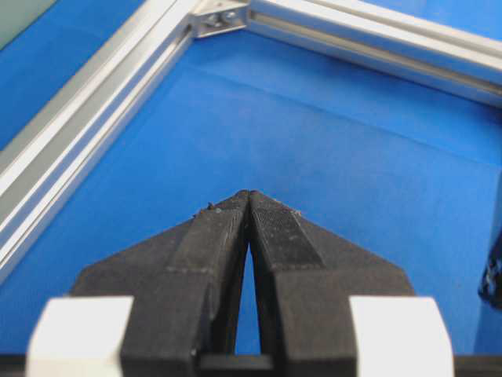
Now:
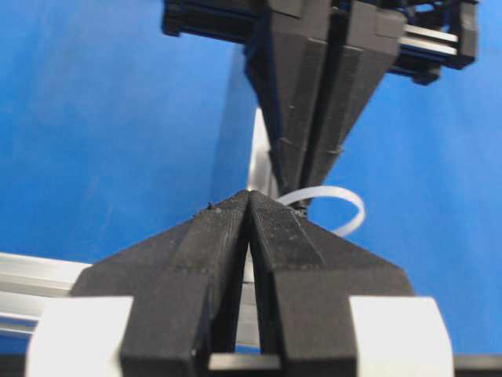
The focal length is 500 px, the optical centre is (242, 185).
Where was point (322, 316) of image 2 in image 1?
on the gripper
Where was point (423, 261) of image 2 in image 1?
out of view
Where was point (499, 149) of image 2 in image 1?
out of view
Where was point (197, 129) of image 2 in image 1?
hidden
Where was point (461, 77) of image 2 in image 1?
out of view
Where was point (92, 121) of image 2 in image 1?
hidden
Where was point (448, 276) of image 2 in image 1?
out of view
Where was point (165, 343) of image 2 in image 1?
on the gripper
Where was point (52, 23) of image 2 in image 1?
[258, 135]
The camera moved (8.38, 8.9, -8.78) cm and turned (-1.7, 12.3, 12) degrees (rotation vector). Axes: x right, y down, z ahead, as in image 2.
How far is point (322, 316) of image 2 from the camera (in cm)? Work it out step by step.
Same point in image 1: it moves with the camera, so can't triangulate
Depth by eye ≈ 6.6 cm
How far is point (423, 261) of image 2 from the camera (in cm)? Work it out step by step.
Same point in image 1: out of view, so can't triangulate
Depth by eye ≈ 28.4 cm
